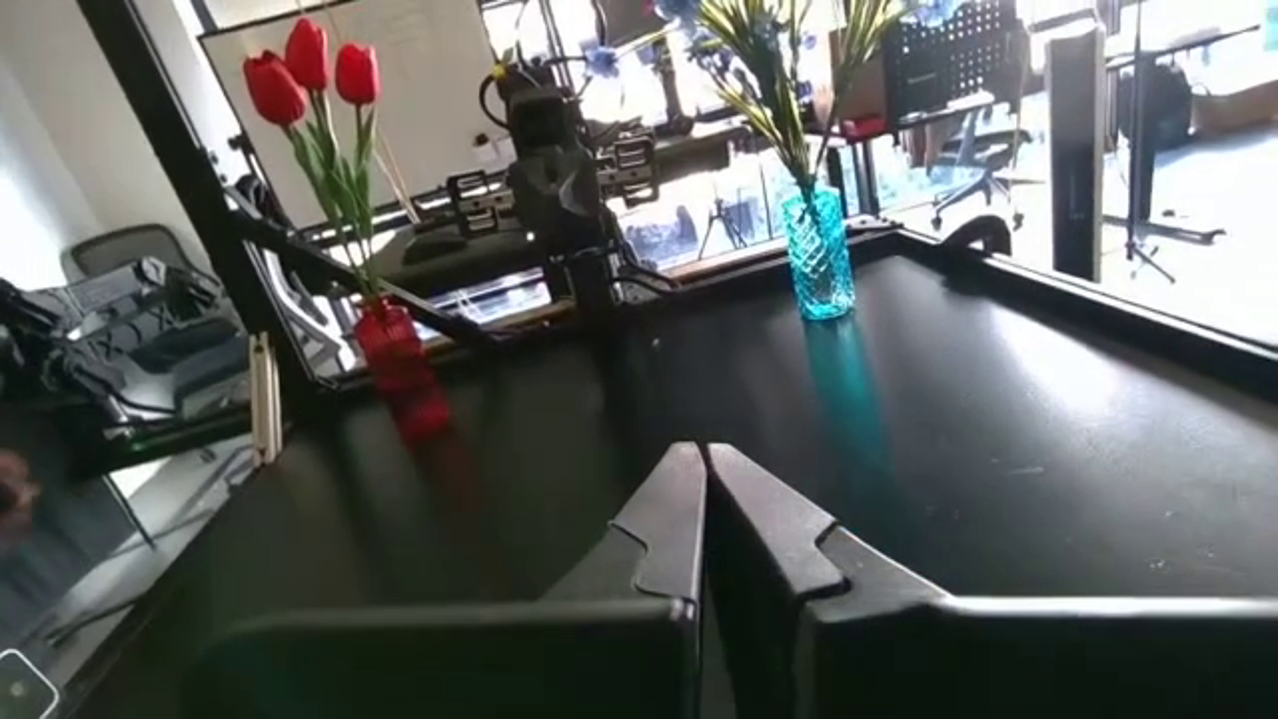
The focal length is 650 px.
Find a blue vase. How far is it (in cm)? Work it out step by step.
Location: (813, 232)
Edge pixels: (810, 202), (828, 318)
Apparent size = sqrt((828 - 810)**2 + (318 - 202)**2) = 117 px
Physical size ~ 11.2 cm
Distance = focal length * physical size / apparent size = 650 * 11.2 / 117 = 62.2 cm
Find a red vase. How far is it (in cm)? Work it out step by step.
Location: (388, 340)
Edge pixels: (373, 380), (427, 358)
Apparent size = sqrt((427 - 373)**2 + (380 - 358)**2) = 58 px
Physical size ~ 5.2 cm
Distance = focal length * physical size / apparent size = 650 * 5.2 / 58 = 58.3 cm
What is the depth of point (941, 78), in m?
2.212
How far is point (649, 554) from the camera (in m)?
0.067
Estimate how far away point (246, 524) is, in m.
0.536
